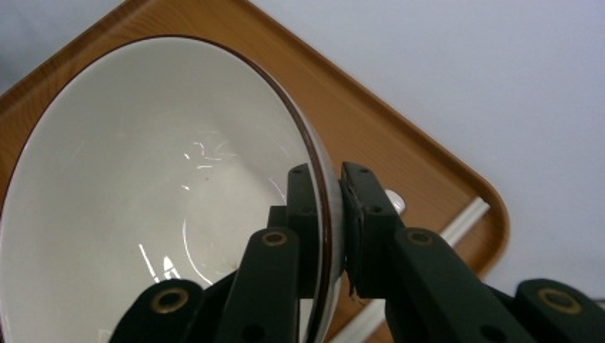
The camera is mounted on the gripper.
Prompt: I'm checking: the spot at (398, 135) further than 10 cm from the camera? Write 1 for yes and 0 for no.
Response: 1

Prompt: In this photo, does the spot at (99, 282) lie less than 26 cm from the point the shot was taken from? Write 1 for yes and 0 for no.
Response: 1

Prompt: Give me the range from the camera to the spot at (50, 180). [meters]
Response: It's about 0.149 m away.

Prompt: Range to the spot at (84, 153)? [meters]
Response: 0.153 m.

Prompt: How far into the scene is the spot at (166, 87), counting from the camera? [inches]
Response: Close to 5.4 in.

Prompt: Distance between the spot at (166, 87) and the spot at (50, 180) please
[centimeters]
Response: About 7.5 cm.

